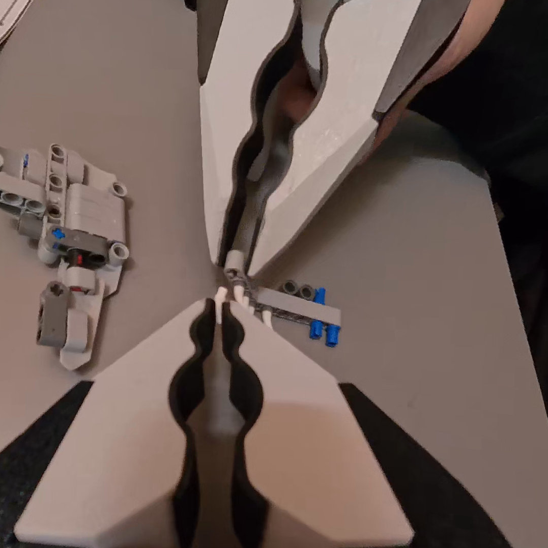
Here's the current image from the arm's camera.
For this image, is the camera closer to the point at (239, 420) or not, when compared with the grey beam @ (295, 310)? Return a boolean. True
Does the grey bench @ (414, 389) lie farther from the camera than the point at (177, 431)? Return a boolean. True
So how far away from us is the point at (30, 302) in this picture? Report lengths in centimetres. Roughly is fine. 15
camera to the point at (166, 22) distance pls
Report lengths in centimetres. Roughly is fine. 27
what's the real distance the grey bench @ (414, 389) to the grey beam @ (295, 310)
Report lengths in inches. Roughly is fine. 3
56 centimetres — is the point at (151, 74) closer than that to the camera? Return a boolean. True
